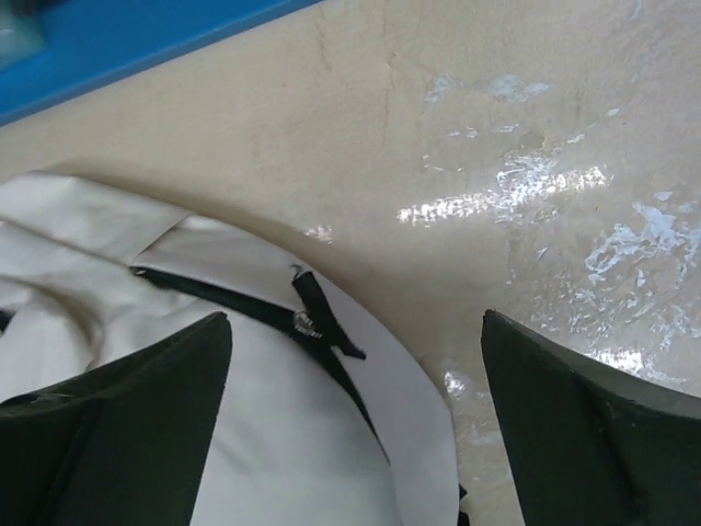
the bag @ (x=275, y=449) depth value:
17.1 centimetres
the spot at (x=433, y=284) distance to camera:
26.3 centimetres
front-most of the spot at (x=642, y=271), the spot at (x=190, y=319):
The spot at (x=190, y=319)
